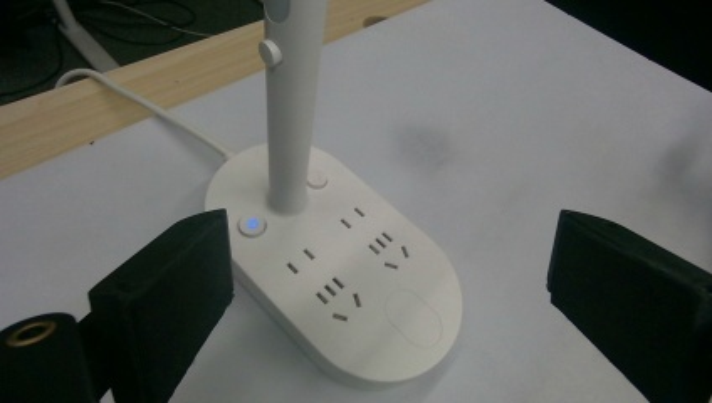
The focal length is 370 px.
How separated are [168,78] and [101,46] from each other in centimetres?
134.1

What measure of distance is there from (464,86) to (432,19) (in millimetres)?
121

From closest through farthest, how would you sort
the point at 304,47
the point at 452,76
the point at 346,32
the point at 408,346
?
the point at 304,47
the point at 408,346
the point at 452,76
the point at 346,32

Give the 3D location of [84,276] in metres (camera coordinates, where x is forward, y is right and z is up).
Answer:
(0.215, -0.161, -0.044)

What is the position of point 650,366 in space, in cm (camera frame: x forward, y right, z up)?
(6.7, 5.5, -3.1)

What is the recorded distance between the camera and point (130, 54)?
1346 mm

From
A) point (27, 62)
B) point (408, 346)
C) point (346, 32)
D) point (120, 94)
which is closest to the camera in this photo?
point (408, 346)

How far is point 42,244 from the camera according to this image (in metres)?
0.22

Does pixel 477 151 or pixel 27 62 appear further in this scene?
pixel 27 62

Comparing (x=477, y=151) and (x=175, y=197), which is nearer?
(x=175, y=197)

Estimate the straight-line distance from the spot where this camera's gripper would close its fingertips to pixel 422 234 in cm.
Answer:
12.6

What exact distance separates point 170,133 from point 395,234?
19.2 cm

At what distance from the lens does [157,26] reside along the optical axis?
4.765ft

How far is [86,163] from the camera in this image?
0.26 metres

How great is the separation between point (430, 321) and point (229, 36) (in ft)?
1.19

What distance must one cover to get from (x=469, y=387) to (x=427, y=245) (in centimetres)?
8.7

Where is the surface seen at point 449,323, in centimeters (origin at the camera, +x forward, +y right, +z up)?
(20.4, 5.2, -6.8)

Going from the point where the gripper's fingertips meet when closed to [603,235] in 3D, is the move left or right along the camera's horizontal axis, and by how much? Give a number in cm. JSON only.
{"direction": "right", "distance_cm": 4.4}

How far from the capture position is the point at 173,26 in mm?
1470

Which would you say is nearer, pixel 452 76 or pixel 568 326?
pixel 568 326

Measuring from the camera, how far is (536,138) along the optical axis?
0.35 m

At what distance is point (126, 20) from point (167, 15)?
0.15 m

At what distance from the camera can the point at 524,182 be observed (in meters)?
0.32

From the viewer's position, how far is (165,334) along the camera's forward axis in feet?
0.22

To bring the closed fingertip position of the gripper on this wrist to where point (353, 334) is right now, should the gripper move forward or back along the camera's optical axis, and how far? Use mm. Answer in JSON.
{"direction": "forward", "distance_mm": 78}

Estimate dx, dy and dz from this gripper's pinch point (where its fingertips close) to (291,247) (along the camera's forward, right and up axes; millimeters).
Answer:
(99, -47, -19)

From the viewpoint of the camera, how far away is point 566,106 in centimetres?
39.3
